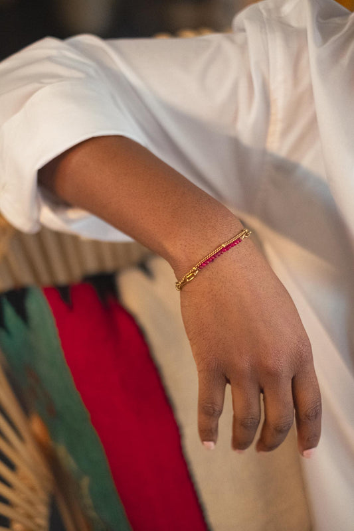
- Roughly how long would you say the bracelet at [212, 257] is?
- 5.9 cm
